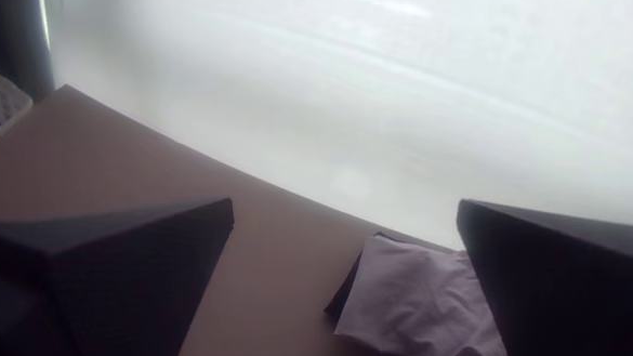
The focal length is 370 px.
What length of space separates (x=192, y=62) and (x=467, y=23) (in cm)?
57.5

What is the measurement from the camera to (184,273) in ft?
0.271

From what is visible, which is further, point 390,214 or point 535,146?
point 390,214

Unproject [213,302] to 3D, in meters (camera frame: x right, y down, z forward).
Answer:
(-0.155, 0.191, 0.525)

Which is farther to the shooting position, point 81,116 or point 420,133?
point 81,116

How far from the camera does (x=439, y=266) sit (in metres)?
0.503

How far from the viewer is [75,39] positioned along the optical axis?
3.009ft

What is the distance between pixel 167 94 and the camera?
34.02 inches

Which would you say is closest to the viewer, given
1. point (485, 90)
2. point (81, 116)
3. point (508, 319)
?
point (508, 319)

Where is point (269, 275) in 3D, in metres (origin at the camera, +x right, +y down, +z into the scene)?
(-0.074, 0.154, 0.569)

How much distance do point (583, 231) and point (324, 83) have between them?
63.2cm

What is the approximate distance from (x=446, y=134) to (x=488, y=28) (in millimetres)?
210

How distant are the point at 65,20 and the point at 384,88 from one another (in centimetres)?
100.0

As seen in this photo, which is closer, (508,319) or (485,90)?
(508,319)

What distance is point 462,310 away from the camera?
0.458 meters

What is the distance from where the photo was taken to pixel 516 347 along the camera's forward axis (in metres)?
0.074

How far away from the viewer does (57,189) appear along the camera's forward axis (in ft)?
2.006

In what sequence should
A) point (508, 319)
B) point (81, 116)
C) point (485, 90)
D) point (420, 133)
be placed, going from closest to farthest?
point (508, 319) < point (485, 90) < point (420, 133) < point (81, 116)

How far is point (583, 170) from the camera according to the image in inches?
21.92

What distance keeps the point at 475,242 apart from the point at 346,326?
0.416 meters

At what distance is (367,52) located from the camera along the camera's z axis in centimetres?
58.6

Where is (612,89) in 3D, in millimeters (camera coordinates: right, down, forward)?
(472, -121, 441)

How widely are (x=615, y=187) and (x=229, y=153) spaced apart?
86.1cm
